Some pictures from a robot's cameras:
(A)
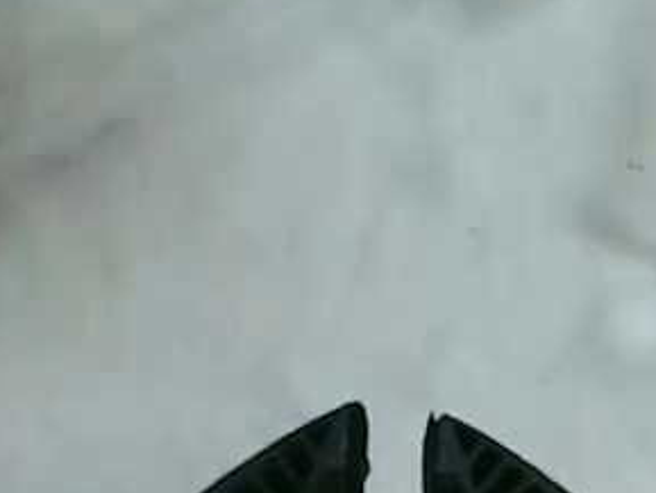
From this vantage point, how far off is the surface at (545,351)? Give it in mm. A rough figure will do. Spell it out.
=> two hundred eleven millimetres
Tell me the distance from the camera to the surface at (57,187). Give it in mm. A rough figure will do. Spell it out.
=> two hundred seventeen millimetres
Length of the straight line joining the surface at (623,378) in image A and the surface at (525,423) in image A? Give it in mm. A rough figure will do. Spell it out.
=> twenty-three millimetres
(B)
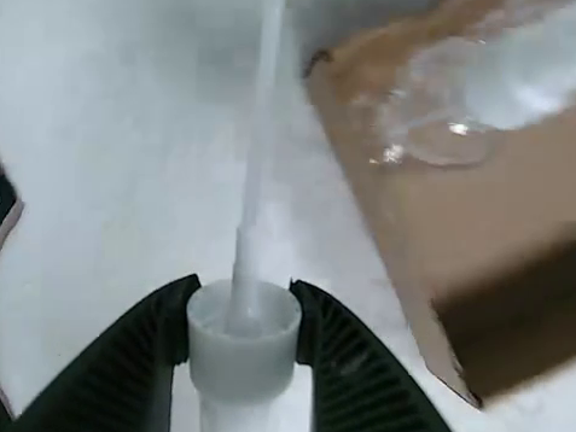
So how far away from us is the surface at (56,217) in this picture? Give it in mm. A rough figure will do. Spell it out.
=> two hundred sixty-six millimetres
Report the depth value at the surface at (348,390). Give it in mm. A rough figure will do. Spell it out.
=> ninety-eight millimetres
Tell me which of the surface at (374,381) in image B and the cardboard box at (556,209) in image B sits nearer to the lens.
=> the surface at (374,381) in image B
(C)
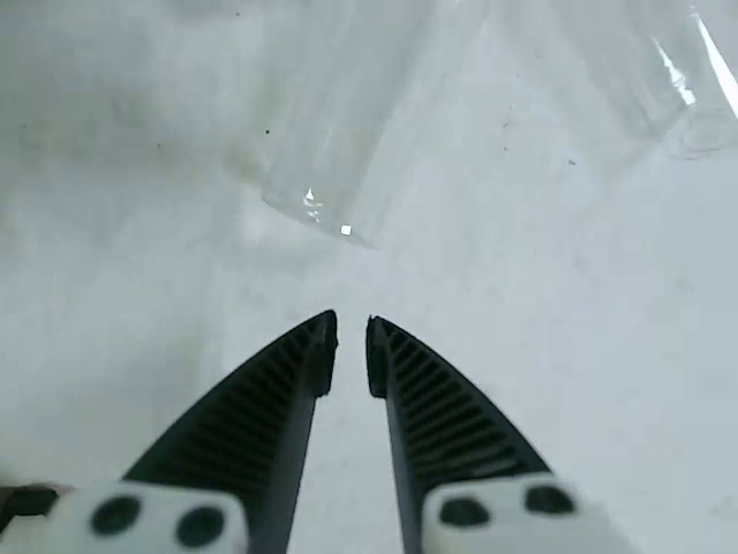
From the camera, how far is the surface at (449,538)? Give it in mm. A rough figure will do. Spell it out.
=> seventy-one millimetres
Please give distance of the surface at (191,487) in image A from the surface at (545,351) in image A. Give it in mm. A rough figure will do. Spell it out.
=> eighty-two millimetres
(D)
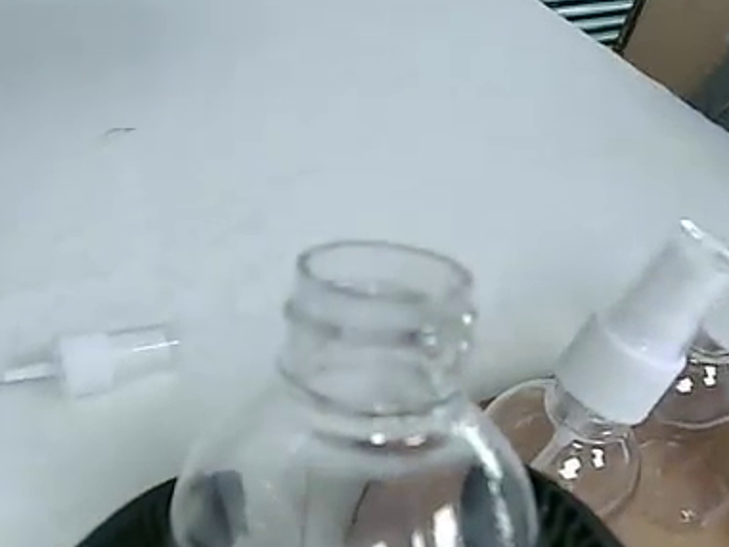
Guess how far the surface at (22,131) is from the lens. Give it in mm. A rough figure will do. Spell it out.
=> three hundred ninety-four millimetres
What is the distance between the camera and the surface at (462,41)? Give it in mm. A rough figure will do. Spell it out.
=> five hundred forty-nine millimetres
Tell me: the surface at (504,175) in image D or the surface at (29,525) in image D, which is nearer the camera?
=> the surface at (29,525) in image D
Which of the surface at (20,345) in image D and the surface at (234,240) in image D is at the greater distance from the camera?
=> the surface at (234,240) in image D
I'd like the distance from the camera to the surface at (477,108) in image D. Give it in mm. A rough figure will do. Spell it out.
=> four hundred ninety-seven millimetres
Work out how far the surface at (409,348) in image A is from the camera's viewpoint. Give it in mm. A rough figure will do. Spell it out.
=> two hundred fourteen millimetres
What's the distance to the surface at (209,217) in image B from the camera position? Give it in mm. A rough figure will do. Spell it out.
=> two hundred sixty-nine millimetres
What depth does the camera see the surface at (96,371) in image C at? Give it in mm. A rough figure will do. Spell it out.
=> one hundred eighty-three millimetres
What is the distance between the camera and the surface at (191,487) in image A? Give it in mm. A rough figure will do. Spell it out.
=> two hundred twenty-three millimetres
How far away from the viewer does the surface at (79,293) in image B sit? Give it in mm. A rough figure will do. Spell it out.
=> two hundred seventy millimetres
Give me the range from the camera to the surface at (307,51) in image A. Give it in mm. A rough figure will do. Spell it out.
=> two hundred nine millimetres
